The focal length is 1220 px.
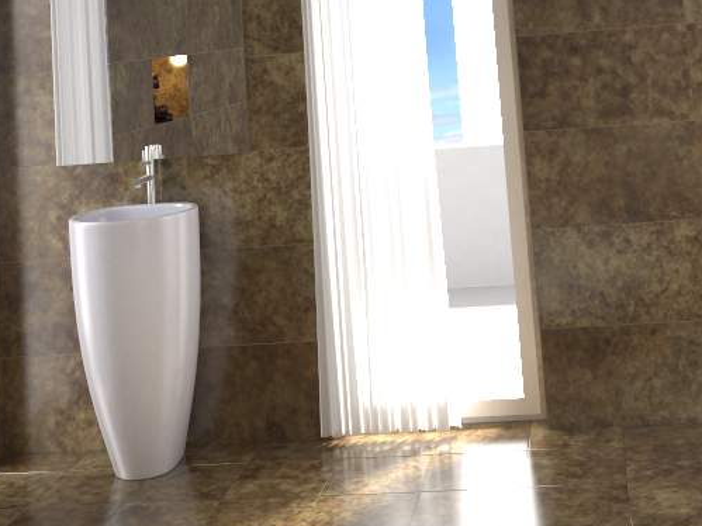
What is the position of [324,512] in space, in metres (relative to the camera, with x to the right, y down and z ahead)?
(-0.07, 0.74, 4.28)

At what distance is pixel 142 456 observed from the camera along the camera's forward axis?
15.5ft

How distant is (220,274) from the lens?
492 cm

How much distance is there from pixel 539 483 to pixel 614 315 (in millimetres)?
697

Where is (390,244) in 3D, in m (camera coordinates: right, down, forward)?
(0.15, -0.07, 4.72)

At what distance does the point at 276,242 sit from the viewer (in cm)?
485

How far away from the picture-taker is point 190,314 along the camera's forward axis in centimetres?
468

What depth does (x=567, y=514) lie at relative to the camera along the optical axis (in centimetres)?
405

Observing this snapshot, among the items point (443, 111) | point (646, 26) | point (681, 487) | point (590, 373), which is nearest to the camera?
point (681, 487)

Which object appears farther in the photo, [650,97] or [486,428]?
[486,428]

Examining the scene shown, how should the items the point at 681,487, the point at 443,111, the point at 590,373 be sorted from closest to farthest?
the point at 681,487
the point at 590,373
the point at 443,111

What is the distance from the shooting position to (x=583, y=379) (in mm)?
4731

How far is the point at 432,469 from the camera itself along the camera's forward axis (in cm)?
454

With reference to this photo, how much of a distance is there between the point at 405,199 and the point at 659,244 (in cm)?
95

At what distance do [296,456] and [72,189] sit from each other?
131 cm

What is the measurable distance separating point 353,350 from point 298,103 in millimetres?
925

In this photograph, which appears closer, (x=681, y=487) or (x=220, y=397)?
(x=681, y=487)

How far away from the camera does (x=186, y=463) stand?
16.0ft

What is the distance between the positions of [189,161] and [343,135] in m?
0.62

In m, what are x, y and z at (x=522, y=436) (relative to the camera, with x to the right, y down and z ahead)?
(0.63, 0.60, 4.75)

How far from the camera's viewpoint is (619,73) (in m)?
4.49

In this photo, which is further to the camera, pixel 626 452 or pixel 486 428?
pixel 486 428

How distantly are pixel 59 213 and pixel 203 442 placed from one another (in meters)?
1.02
